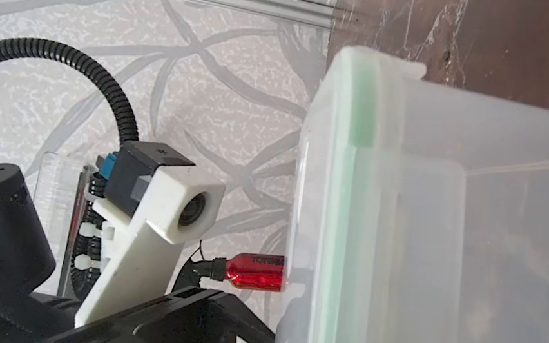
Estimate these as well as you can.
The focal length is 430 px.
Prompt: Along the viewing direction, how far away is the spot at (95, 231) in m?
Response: 0.266 metres

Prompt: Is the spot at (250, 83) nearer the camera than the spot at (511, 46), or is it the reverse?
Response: The spot at (511, 46)

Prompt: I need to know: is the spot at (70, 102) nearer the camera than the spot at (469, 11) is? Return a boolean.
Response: False

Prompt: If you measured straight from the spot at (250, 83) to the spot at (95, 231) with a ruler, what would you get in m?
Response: 0.576 metres

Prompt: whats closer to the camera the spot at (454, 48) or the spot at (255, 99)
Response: The spot at (454, 48)

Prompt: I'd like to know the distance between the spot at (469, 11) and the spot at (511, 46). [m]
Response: 0.052 metres

